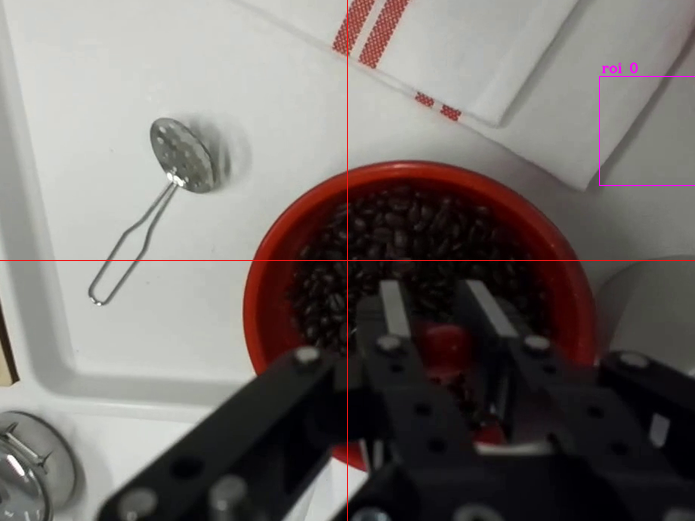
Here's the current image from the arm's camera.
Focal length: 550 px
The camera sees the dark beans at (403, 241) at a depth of 25.3 cm.
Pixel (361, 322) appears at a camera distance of 14.8 cm.
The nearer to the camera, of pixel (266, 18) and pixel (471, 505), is pixel (471, 505).
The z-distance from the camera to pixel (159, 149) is 31.6 cm.
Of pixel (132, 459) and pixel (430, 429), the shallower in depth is pixel (430, 429).
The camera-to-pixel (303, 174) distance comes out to 30.8 cm.
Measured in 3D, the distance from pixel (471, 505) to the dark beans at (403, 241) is 18.3 cm.
